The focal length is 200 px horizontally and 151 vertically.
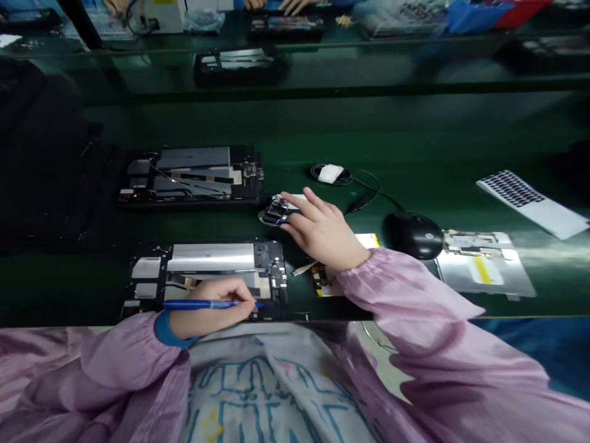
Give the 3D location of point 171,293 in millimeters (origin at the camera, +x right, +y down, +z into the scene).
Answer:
(-178, 143, 252)

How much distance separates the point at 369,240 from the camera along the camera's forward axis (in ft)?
1.347

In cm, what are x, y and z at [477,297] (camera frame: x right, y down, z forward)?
(27.2, 16.1, 42.8)

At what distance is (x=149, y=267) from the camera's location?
0.841ft

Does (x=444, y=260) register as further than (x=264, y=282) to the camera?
Yes

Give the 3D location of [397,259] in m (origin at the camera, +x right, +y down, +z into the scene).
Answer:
(0.115, 0.061, 0.296)

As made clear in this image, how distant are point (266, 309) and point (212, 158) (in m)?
0.347

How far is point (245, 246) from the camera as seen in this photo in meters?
0.317

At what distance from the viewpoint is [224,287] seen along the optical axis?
220mm

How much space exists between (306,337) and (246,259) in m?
0.213

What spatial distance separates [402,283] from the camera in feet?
0.882

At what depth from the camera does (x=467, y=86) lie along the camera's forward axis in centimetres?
150.5

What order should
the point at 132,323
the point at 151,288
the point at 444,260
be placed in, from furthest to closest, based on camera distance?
1. the point at 444,260
2. the point at 151,288
3. the point at 132,323

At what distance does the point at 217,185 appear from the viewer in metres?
0.324

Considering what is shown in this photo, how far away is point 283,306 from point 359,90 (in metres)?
1.544

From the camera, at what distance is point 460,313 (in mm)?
281

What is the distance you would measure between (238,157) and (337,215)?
0.713 ft

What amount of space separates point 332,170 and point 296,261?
0.247 meters

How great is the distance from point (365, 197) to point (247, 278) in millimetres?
308

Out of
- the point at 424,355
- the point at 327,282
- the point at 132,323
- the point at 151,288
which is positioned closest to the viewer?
the point at 132,323

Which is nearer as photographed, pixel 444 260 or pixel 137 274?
pixel 137 274

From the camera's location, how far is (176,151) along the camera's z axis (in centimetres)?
33.4

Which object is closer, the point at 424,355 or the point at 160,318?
the point at 160,318
